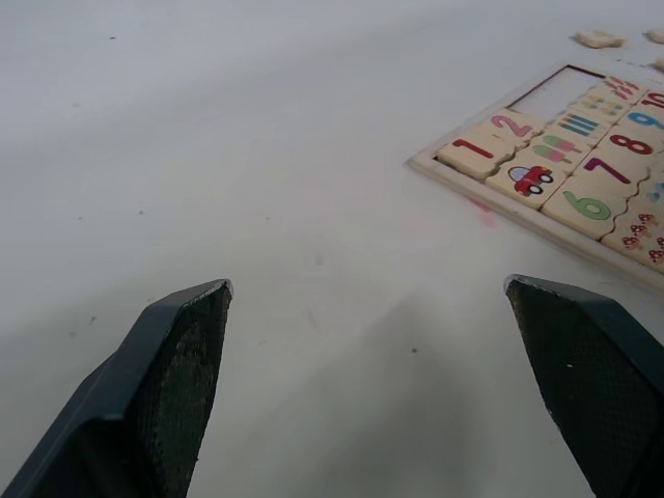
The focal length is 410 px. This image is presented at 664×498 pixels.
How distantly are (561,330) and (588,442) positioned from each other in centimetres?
2.0

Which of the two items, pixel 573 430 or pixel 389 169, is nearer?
pixel 573 430

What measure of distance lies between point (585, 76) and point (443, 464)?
0.309 metres

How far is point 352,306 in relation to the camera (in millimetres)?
143

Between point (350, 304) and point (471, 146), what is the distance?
0.122m

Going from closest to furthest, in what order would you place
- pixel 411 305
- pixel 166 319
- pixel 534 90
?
pixel 166 319 < pixel 411 305 < pixel 534 90

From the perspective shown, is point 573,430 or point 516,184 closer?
point 573,430

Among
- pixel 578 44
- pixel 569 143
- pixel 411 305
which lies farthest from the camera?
pixel 578 44

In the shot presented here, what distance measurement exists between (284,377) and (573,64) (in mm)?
326

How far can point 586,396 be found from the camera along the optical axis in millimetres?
72

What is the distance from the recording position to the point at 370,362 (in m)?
0.128

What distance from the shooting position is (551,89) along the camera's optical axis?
276 millimetres

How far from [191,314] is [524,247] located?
0.140m

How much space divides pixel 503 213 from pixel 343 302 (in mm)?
89

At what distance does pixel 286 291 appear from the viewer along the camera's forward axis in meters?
0.146

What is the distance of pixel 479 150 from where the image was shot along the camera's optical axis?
21.3 centimetres

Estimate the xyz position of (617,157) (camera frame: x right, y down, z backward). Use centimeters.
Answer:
(15.1, -4.9, -21.4)

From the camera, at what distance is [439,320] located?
0.141 metres

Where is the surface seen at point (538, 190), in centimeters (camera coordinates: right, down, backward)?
(9.7, -2.8, -19.1)

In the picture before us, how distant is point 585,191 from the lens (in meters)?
0.192

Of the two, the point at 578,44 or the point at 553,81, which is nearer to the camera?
the point at 553,81

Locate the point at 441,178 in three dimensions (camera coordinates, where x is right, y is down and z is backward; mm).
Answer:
(52, -34, -197)

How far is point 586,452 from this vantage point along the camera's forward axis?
0.072 m
